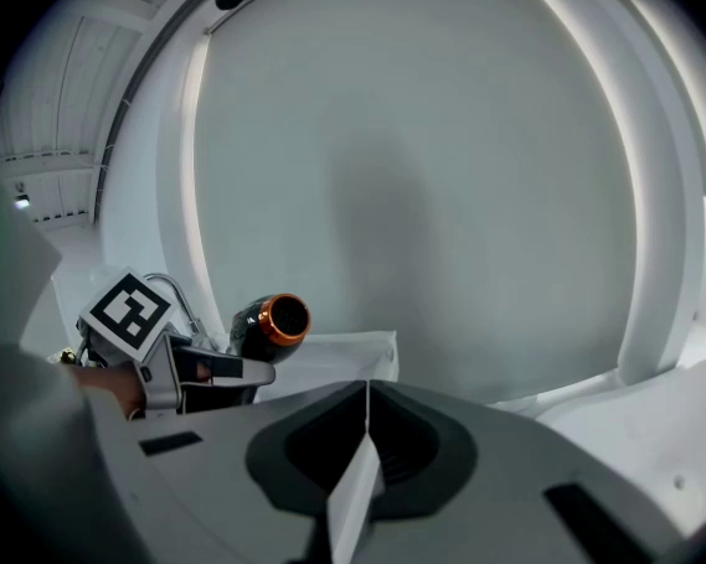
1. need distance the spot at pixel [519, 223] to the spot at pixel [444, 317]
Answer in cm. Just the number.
27.6
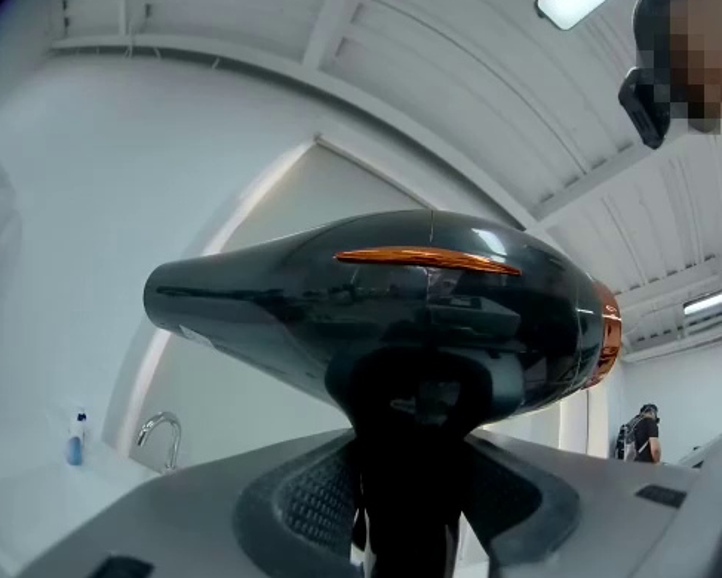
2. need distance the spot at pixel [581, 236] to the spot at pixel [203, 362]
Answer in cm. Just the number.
249.1
